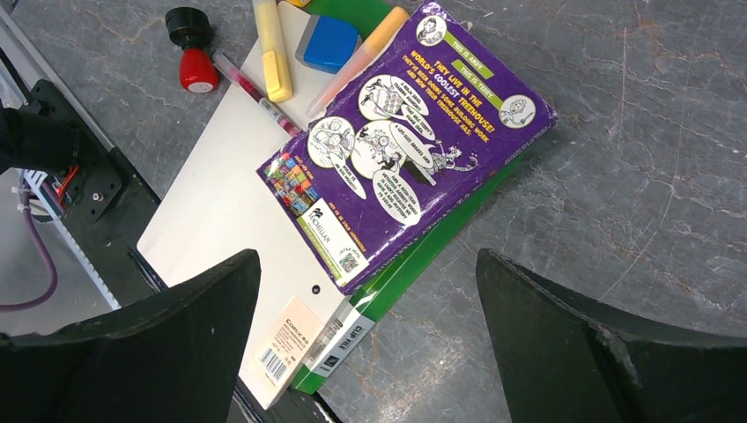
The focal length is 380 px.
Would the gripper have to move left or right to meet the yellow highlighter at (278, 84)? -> left
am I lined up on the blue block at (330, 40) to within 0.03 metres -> no
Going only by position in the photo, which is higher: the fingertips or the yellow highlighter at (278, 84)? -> the yellow highlighter at (278, 84)
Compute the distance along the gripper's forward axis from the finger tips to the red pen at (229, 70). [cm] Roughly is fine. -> approximately 27 centimetres
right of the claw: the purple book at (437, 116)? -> yes
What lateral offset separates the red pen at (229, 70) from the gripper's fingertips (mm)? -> 141 millimetres to the left
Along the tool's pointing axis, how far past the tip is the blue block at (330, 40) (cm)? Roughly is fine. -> approximately 24 centimetres
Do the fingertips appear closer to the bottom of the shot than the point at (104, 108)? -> yes
